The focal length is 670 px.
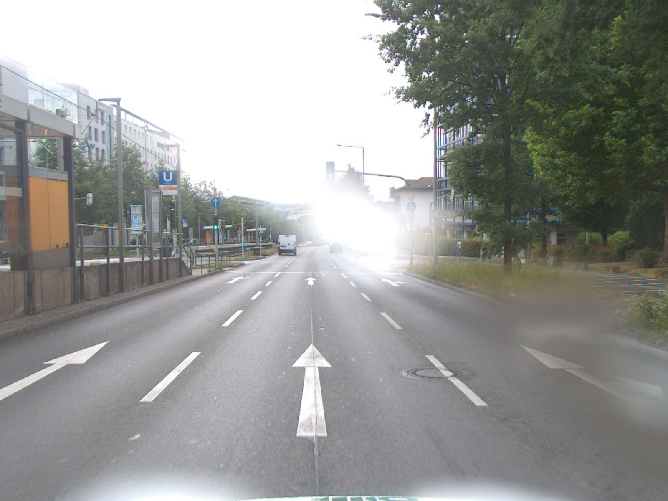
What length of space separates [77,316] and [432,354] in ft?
24.1

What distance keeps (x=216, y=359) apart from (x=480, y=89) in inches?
571

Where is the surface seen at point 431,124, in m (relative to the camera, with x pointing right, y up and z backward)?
(3.14, 3.86, -21.68)

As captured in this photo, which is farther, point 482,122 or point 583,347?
point 482,122

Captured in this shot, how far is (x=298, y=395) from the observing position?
6.72 m

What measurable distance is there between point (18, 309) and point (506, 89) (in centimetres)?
1593

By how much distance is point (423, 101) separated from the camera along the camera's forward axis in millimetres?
22239

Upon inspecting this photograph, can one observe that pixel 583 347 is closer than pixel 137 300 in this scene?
Yes

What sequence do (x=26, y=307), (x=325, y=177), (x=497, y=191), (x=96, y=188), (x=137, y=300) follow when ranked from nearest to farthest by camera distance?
(x=26, y=307) < (x=137, y=300) < (x=497, y=191) < (x=325, y=177) < (x=96, y=188)

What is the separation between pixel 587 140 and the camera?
29672 mm

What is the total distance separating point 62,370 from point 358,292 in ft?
44.9

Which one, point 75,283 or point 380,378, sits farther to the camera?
point 75,283

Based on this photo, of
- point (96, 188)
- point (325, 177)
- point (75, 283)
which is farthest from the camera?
point (96, 188)

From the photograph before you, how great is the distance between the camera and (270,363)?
8521 mm

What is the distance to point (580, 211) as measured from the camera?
4299cm

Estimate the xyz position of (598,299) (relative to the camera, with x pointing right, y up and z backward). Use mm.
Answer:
(6443, -1134, -16435)

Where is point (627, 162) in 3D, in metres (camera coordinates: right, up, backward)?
(11.02, 3.16, -25.37)

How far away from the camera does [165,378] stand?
7.47 m

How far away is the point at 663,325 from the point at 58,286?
1130 cm

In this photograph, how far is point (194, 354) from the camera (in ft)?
29.6

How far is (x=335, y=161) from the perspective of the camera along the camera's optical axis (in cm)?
4019

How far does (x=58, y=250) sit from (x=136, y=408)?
28.5 feet

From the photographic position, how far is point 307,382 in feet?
24.3
